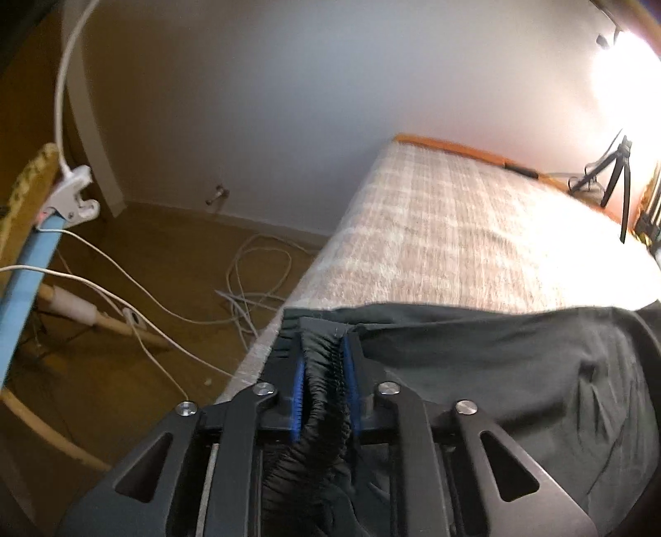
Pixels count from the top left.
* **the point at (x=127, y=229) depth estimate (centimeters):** 79.6
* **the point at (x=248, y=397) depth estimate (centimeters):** 6.7
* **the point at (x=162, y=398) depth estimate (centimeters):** 42.6
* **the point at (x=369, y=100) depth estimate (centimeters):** 38.1
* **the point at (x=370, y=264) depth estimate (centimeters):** 17.3
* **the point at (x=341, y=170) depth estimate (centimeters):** 51.6
